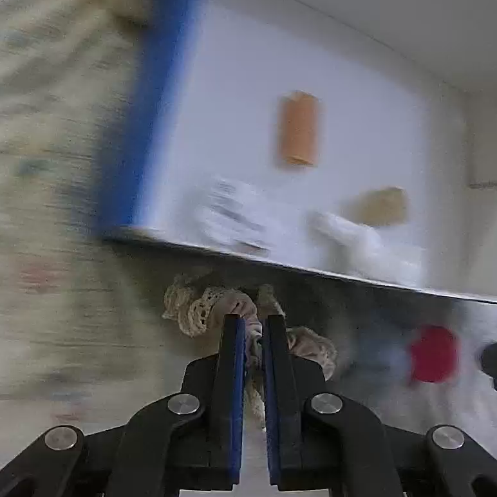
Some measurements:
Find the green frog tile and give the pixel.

no green frog tile in view

Find the orange roll and give the pixel.

[299, 129]

